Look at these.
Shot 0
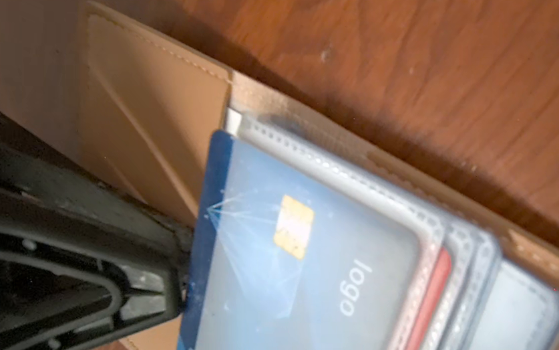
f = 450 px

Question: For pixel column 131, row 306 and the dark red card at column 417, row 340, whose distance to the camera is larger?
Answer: Pixel column 131, row 306.

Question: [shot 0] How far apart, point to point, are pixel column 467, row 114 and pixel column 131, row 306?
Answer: Approximately 10.0 cm.

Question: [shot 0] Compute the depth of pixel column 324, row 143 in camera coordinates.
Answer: Approximately 10.2 cm.

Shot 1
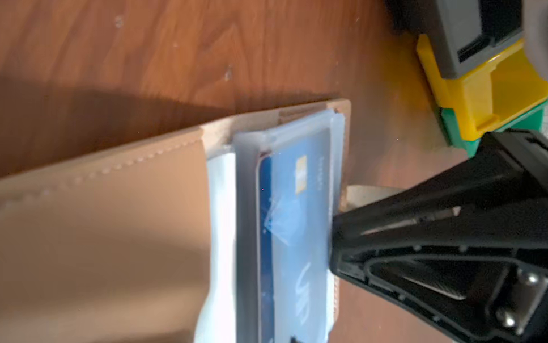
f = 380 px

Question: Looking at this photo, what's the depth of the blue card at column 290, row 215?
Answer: Approximately 12.7 cm.

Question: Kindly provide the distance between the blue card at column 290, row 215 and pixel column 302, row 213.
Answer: Approximately 1.1 cm.

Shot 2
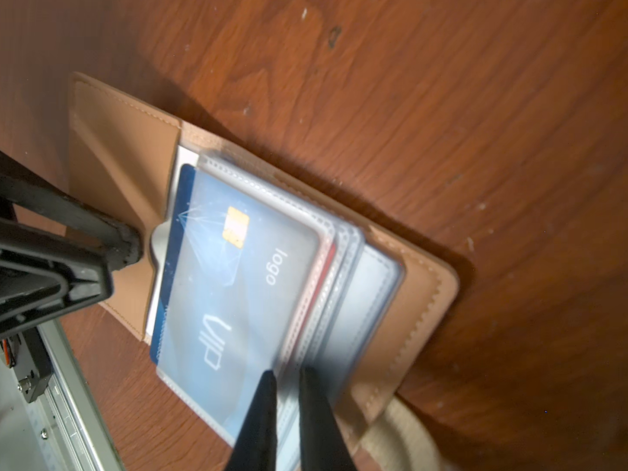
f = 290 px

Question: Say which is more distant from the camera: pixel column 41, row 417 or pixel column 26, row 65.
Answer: Pixel column 41, row 417.

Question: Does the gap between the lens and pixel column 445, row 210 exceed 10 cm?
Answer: No.

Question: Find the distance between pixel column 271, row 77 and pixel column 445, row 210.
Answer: Approximately 6.4 cm.

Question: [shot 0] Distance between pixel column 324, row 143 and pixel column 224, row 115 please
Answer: Approximately 3.1 cm.

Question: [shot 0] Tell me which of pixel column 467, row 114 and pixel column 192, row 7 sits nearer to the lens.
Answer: Pixel column 467, row 114.

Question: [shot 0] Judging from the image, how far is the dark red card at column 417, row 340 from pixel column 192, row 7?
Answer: Approximately 10.2 cm.

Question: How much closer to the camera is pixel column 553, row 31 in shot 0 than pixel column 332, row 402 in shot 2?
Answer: 2.8 cm.

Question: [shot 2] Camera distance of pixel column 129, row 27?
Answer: Approximately 11.9 cm.

